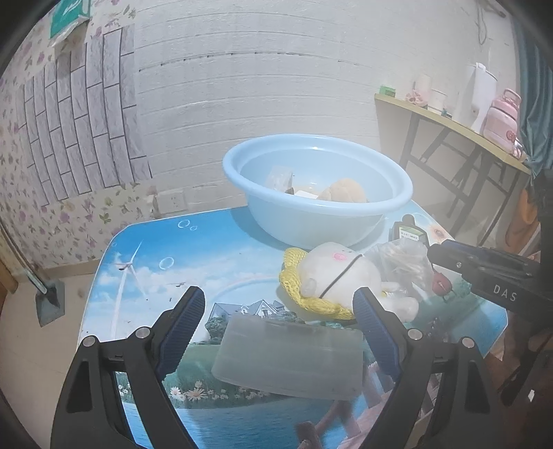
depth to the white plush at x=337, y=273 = 0.157 m
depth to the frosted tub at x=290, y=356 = 0.135 m
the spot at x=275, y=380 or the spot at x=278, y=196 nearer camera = the spot at x=275, y=380
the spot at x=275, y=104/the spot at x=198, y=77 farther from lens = the spot at x=275, y=104
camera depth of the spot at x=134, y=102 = 0.465 m
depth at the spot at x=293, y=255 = 0.205 m
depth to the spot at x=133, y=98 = 0.456 m
